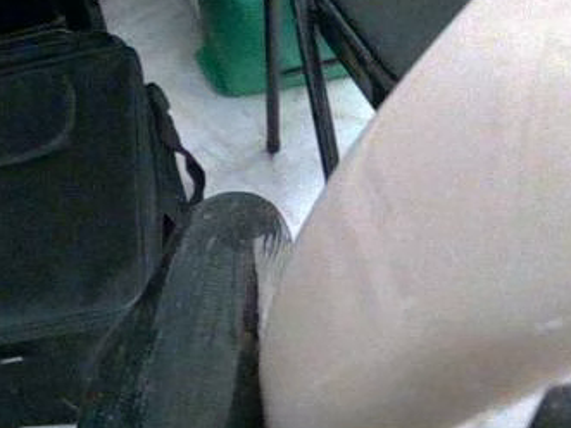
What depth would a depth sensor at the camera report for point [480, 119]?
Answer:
6.6 centimeters
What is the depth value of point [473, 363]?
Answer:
6.2 centimeters
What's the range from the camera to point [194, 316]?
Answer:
6.5 centimeters
